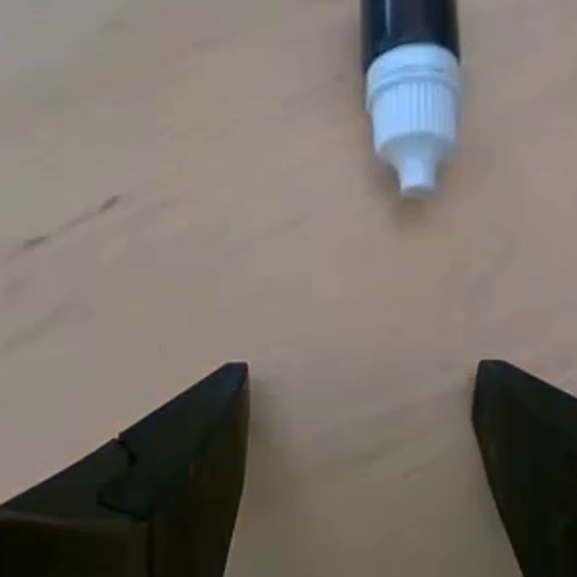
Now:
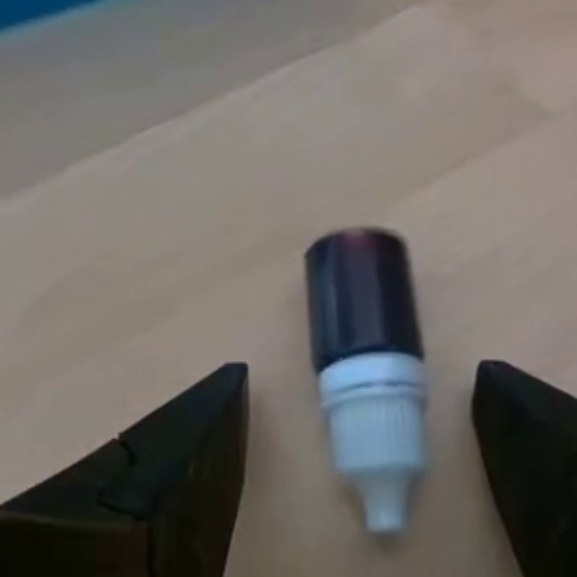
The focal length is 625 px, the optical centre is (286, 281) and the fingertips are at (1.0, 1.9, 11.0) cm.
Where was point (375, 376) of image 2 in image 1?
[416, 62]
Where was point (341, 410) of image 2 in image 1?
[384, 93]
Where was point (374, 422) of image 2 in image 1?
[413, 98]
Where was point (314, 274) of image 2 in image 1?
out of view
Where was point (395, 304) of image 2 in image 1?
[437, 9]
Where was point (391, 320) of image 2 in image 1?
[433, 21]
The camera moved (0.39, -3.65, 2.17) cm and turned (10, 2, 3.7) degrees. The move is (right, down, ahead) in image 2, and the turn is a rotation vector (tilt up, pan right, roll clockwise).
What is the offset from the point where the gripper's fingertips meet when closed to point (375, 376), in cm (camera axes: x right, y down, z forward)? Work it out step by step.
In image 1: (416, 62)
Lens distortion: small
Without the rotation = (416, 62) rotated by (-10, -2, -3.7) degrees = (378, 173)
Parallax in y = 173 - 376 = -203 px
Pixels from centre = 173 - 281 = -108 px
Depth = (focal length * move down - pixels from centre * move ahead) / parallax = (625 * (-3.65) - (-108) * 2.17) / (-203) = (-2281.25 - (-234.36)) / (-203) = -2046.89 / (-203) = 10.1 cm
Right of the camera = (x - centre x) * depth / focal length = (375 - 286) * 10.1 / 625 = 1.4 cm
Down from the camera = (y - centre y) * depth / focal length = (376 - 281) * 10.1 / 625 = 1.5 cm
Offset = (right, down, depth) - fingertips = (1.4, 1.5, 10.1) - (1.0, 1.9, 11.0) = (0.4, -0.4, -0.9) cm
Would the fingertips close on that exact spot? yes
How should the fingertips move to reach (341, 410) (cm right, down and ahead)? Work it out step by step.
In image 1: (384, 93)
Lens distortion: small
Without the rotation = (384, 93) rotated by (-10, -2, -3.7) degrees = (350, 203)
Parallax in y = 203 - 410 = -207 px
Pixels from centre = 203 - 281 = -78 px
Depth = (focal length * move down - pixels from centre * move ahead) / parallax = (625 * (-3.65) - (-78) * 2.17) / (-207) = (-2281.25 - (-169.26)) / (-207) = -2111.99 / (-207) = 10.2 cm
Right of the camera = (x - centre x) * depth / focal length = (341 - 286) * 10.2 / 625 = 0.9 cm
Down from the camera = (y - centre y) * depth / focal length = (410 - 281) * 10.2 / 625 = 2.1 cm
Offset = (right, down, depth) - fingertips = (0.9, 2.1, 10.2) - (1.0, 1.9, 11.0) = (-0.1, 0.2, -0.8) cm
Would the fingertips close on that exact spot? yes
